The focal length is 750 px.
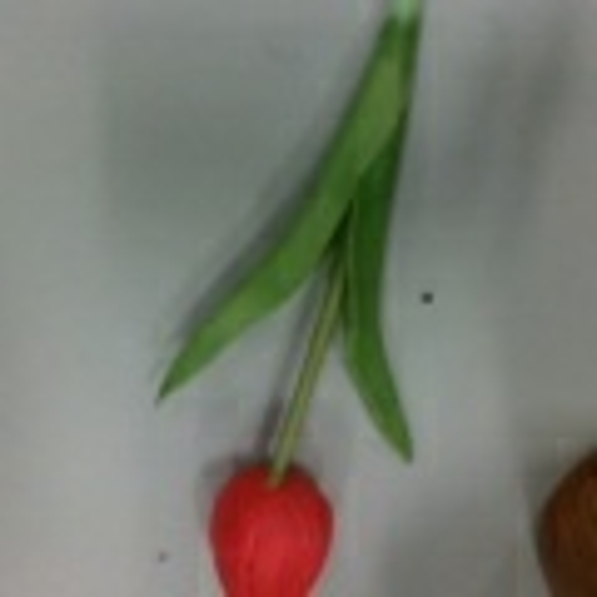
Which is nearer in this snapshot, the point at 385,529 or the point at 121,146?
the point at 121,146

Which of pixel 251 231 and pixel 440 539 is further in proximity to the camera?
pixel 440 539

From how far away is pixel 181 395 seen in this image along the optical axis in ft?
0.71

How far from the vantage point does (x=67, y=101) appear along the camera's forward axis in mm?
180

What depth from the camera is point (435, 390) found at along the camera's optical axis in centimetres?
21.7

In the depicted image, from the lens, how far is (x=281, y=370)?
0.21 meters

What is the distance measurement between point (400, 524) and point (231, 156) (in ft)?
0.42

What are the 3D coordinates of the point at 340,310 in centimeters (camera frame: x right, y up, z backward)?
(0.5, 0.3, -20.4)

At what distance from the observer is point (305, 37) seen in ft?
0.57

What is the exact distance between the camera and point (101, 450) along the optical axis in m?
0.23

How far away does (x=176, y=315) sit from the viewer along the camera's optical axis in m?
0.21

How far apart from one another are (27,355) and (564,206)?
5.91 inches

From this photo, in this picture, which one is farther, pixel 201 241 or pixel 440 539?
pixel 440 539

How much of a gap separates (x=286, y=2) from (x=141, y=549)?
0.559 ft

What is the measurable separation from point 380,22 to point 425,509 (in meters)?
0.14

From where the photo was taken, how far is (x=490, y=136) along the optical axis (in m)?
0.18

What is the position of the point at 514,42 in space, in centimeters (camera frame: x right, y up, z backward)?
(4.4, 6.4, -17.4)

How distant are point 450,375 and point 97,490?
0.11m

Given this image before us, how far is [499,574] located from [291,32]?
0.591 ft

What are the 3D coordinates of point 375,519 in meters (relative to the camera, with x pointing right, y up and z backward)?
(0.017, -0.063, -0.240)

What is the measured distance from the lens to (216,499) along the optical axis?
0.715 feet
